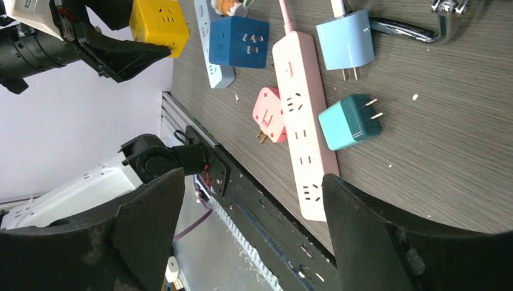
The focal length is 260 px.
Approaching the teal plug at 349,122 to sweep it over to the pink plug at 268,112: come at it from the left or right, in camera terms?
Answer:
right
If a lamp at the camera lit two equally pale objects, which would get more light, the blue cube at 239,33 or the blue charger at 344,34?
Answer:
the blue charger
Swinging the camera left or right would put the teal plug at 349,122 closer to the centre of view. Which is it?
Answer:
right
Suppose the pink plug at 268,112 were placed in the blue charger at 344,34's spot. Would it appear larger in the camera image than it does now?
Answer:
yes
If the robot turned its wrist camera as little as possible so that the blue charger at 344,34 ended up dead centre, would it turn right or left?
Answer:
right
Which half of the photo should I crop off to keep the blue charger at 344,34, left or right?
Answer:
left
